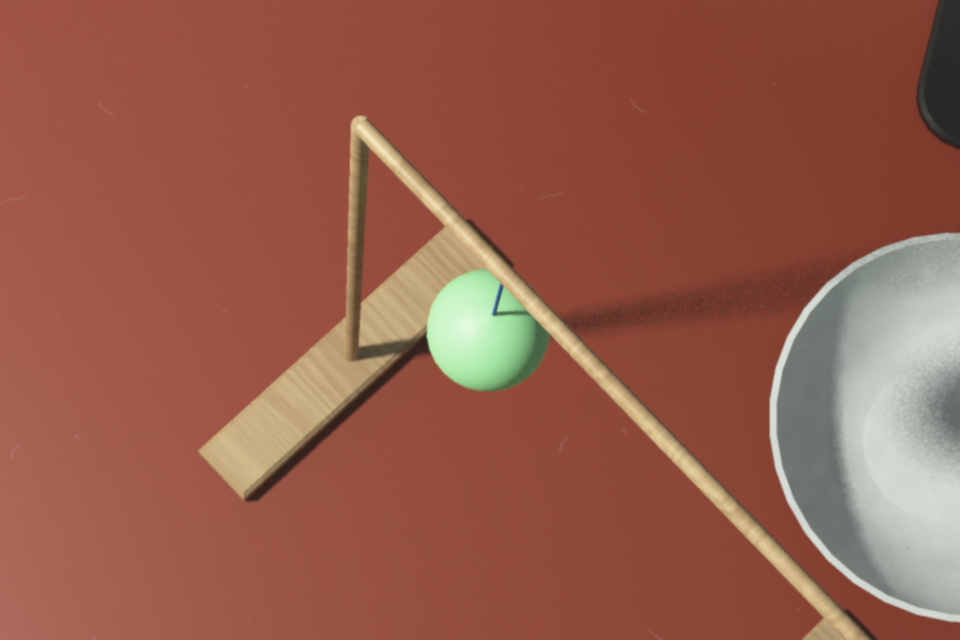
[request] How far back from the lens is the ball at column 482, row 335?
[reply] Looks like 0.92 meters.
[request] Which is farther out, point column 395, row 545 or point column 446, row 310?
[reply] Point column 395, row 545 lies farther out.
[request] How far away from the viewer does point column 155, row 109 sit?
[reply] The depth is 1.26 meters.
